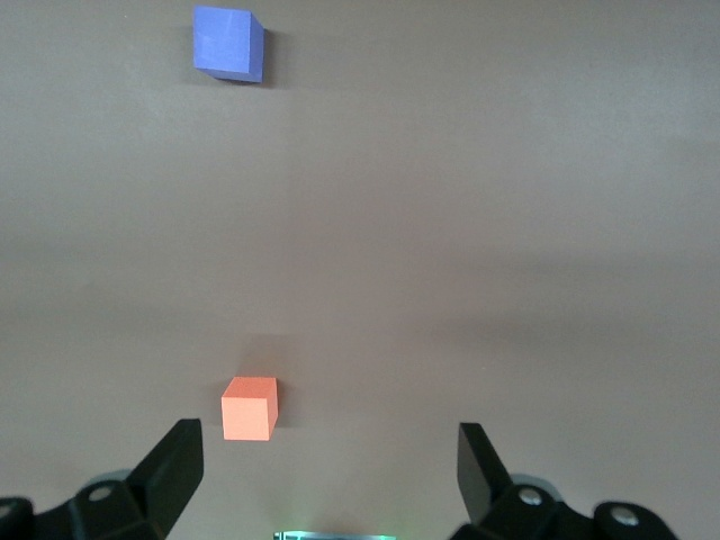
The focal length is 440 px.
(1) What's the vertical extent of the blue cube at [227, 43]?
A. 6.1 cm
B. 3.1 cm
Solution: A
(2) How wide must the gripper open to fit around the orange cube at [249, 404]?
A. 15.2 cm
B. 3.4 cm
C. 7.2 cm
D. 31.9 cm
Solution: C
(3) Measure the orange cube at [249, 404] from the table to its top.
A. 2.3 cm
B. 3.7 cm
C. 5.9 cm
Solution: C
